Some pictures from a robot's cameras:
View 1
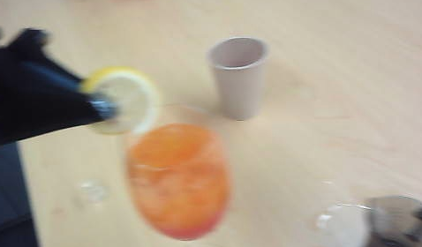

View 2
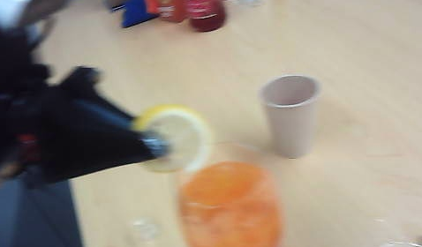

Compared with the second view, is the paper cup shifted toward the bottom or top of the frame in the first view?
top
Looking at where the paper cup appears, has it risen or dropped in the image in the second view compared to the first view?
dropped
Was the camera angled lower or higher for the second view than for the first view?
higher
